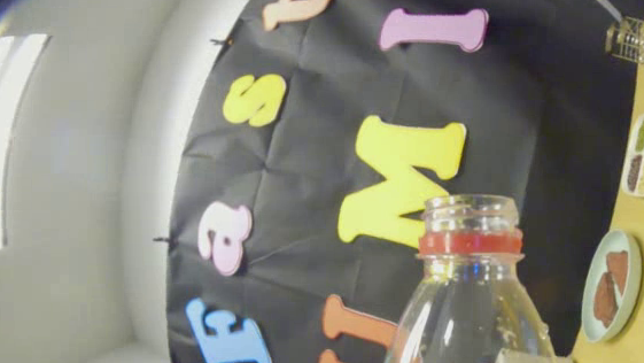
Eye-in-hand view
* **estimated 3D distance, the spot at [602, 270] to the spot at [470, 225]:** 54.8 centimeters.
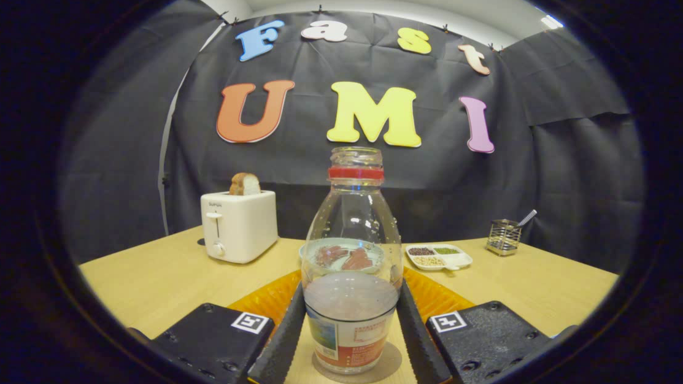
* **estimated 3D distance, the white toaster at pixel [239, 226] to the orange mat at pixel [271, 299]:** 29.4 centimeters.
